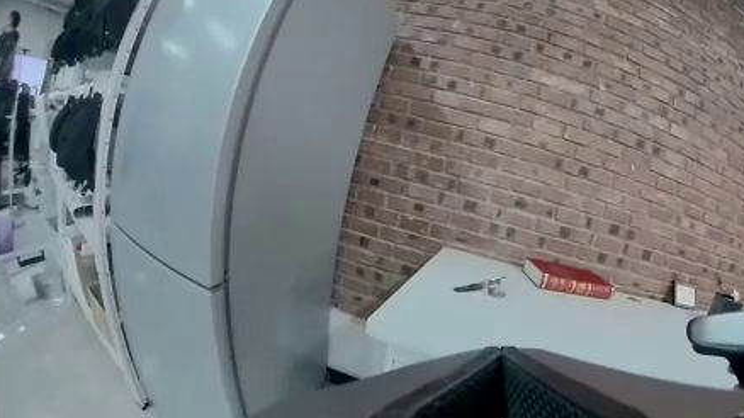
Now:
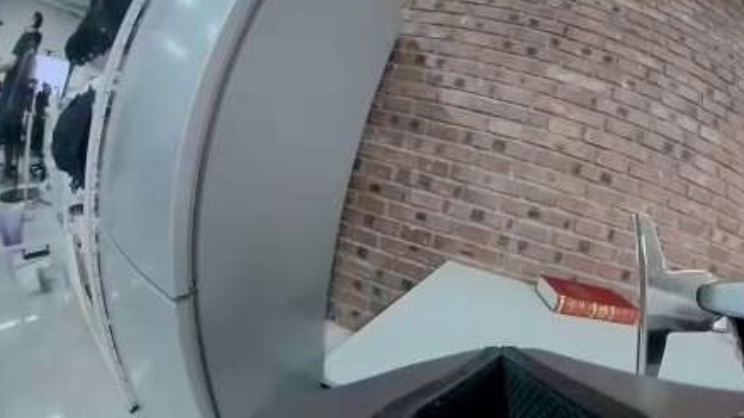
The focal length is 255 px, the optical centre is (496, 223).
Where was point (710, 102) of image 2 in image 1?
[681, 102]
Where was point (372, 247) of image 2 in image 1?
[373, 236]
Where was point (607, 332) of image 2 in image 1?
[585, 305]
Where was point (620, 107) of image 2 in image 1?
[598, 108]
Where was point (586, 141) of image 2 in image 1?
[566, 139]
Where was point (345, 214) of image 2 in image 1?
[348, 207]
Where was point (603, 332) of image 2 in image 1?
[582, 305]
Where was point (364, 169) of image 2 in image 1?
[364, 164]
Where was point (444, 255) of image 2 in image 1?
[440, 242]
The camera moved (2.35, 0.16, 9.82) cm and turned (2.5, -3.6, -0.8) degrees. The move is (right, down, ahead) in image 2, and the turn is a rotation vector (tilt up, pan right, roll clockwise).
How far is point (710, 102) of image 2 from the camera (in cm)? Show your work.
In image 1: (681, 102)
Lens distortion: too large to triangulate
Estimated depth ≈ 74.2 cm
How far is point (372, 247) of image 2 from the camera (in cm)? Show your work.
In image 1: (373, 236)
Lens distortion: small
With the camera's turn undone = (373, 236) rotated by (-2.5, 3.6, 0.8) degrees = (392, 245)
Parallax in x = 392 - 372 = 20 px
Pixels from centre = 392 - 496 = -104 px
Depth = (focal length * move right - pixels from centre * move ahead) / parallax = (255 * 2.35 - (-104) * 9.82) / 20 = (599.25 - (-1021.28)) / 20 = 1620.53 / 20 = 81.0 cm
